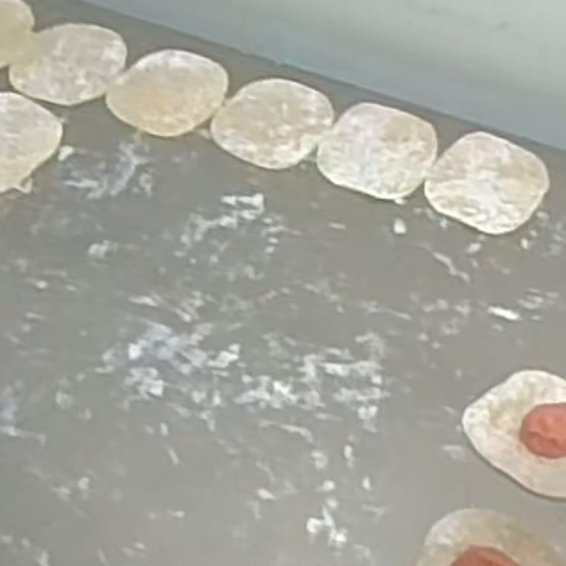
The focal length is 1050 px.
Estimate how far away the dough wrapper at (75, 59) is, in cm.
76.4
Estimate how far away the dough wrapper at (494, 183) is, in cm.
72.5
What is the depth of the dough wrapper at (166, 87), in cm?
75.7
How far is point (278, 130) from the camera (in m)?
0.746
